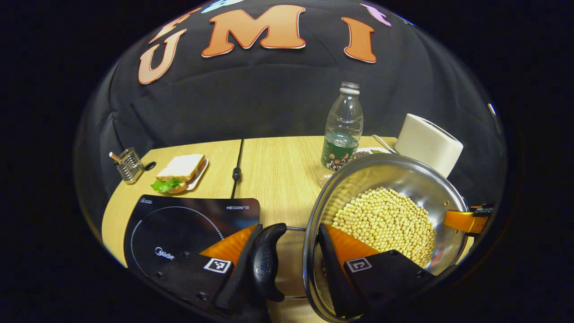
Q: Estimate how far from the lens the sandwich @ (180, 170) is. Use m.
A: Depth: 0.279 m.
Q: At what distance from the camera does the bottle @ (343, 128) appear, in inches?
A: Somewhere near 8.8 in.
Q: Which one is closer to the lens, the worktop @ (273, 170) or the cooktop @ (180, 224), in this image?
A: Closer: the cooktop
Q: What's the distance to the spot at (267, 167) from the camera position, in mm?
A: About 368 mm.
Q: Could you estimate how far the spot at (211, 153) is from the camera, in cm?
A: That's 43.0 cm.
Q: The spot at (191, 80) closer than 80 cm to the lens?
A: Yes
